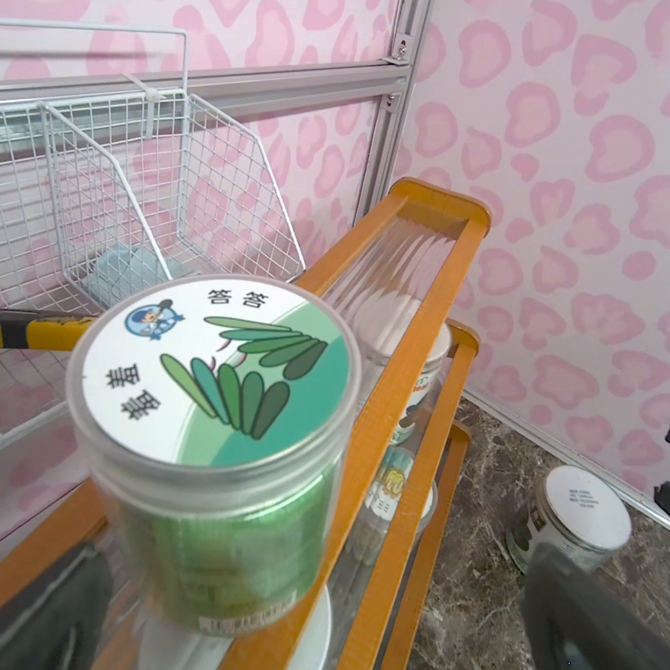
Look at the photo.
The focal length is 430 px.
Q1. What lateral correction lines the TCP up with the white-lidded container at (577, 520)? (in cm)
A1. Roughly 26.2 cm right.

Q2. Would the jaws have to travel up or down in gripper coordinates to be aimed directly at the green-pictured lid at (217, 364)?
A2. You'd move up.

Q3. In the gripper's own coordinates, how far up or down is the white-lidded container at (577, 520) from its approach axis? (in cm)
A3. Shift 27.0 cm down.

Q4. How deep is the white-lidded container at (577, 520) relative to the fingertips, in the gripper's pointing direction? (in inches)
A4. 9.2 in forward.

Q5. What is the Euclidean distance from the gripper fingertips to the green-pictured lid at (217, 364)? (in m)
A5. Around 0.054 m, I'd say.

